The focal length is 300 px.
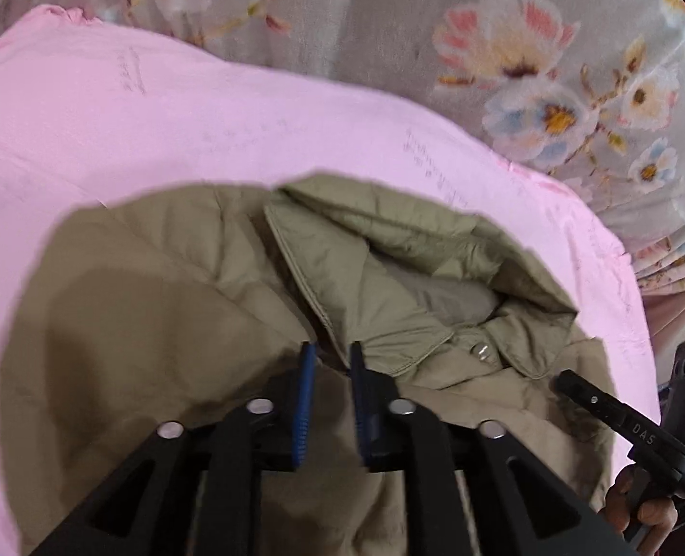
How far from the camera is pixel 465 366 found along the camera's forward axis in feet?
0.53

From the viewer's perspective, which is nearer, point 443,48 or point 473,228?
point 473,228

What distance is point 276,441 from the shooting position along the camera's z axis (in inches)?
2.61

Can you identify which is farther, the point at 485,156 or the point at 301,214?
the point at 485,156

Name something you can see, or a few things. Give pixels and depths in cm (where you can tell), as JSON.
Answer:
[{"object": "grey floral bedspread", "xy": [525, 56], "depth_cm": 26.0}, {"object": "olive quilted jacket", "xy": [149, 307]}, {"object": "pink sheet", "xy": [139, 119], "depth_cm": 18.1}]

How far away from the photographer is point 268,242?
0.16 metres

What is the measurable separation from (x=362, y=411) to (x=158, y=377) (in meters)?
0.08

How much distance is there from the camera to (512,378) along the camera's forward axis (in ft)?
0.54

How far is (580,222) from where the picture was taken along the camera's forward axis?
0.47 m

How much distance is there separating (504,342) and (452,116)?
360 mm

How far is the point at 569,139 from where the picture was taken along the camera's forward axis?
0.37m

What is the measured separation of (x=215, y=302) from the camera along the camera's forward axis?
0.12 metres

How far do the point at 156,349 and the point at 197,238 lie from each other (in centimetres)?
6.4

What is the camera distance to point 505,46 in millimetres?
256

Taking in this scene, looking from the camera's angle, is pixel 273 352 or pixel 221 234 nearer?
pixel 273 352

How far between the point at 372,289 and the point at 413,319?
30mm

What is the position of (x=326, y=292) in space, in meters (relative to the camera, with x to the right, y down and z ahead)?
(-0.008, 0.007, 0.142)

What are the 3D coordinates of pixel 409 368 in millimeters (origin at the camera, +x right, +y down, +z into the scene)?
(35, 47, 147)
